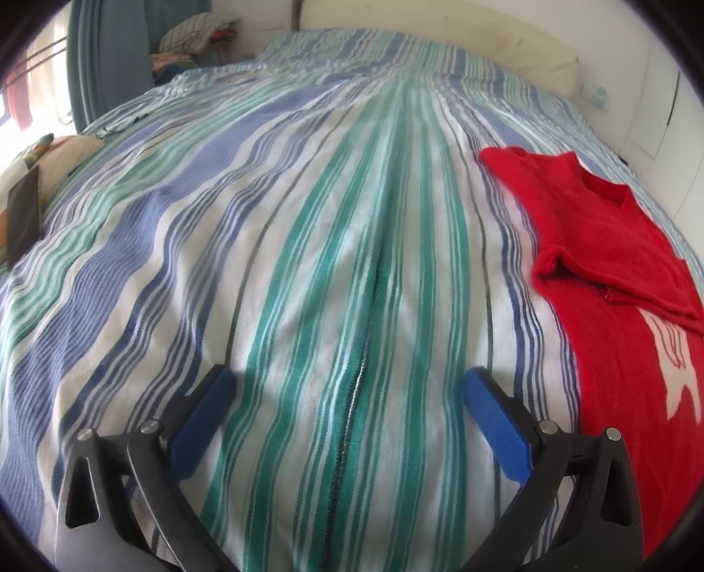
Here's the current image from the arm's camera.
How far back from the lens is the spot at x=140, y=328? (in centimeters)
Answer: 9.2 cm
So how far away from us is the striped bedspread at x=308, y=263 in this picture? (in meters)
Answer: 0.115 m
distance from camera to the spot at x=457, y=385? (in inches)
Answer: 3.4 in
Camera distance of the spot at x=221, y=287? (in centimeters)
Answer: 10.7 cm
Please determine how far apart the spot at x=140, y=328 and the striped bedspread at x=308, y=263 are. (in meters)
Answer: 0.082 m
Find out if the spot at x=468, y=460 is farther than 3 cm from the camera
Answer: yes
